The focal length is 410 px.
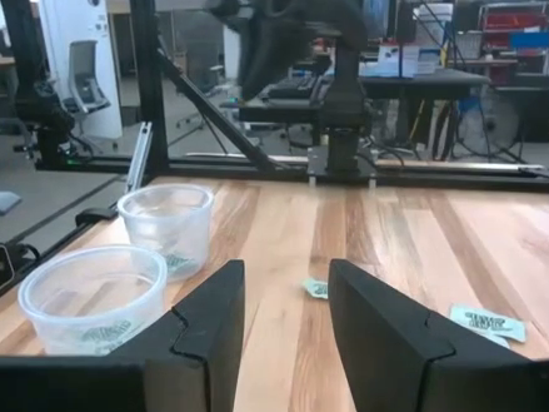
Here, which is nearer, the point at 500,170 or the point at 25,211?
the point at 500,170

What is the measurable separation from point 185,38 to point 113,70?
0.762 metres

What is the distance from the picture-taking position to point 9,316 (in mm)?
385

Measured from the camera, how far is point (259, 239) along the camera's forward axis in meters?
0.547

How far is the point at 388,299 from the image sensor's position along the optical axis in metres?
0.079

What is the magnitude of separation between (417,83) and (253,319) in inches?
42.10

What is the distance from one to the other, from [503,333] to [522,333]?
0.67 inches

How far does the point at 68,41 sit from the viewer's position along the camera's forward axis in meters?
3.494

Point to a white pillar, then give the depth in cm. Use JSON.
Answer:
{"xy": [70, 36], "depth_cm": 349.1}

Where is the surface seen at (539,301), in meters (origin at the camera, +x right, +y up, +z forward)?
(0.267, -0.096, 0.425)

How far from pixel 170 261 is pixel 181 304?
37.2cm

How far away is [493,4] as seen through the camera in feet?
12.177

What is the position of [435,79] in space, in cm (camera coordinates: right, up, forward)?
(48.3, 38.0, 124.8)

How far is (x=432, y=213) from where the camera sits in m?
0.633

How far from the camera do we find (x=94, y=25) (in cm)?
351.8

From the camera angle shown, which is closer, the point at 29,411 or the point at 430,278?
the point at 29,411

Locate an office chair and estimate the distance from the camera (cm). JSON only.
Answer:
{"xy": [85, 78], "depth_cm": 357.9}

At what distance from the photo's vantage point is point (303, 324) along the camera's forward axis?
38.4 centimetres

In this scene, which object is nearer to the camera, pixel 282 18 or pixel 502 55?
pixel 282 18
